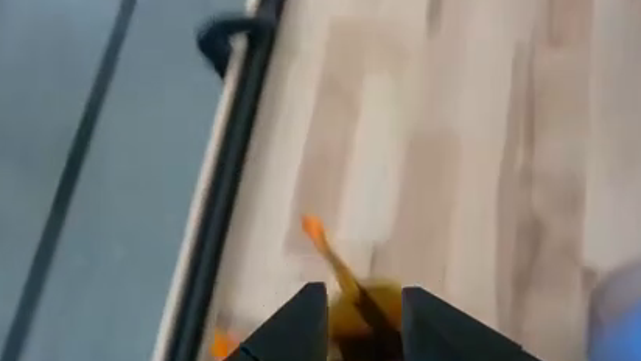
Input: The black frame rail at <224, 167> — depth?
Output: 17.2 inches
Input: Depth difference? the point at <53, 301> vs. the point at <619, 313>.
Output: 48.2 inches
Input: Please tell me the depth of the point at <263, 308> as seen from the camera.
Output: 15.4 inches
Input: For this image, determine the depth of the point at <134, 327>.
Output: 56.2 inches
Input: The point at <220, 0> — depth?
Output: 70.0 inches
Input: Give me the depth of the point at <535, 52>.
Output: 16.0 inches
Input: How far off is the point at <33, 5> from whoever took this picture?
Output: 82.7 inches
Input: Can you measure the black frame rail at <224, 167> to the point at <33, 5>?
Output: 83.2 inches
